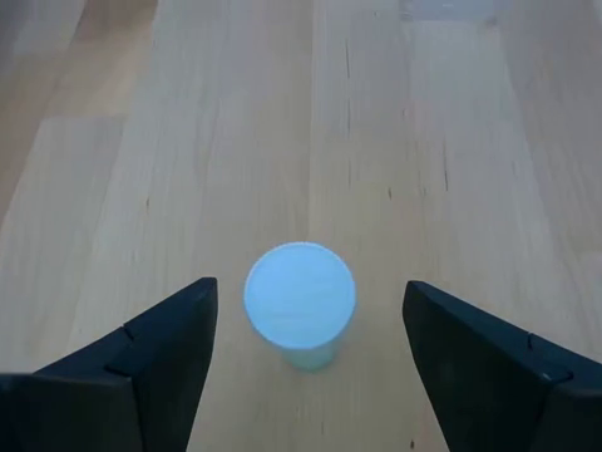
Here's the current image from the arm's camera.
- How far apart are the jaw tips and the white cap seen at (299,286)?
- 17 mm
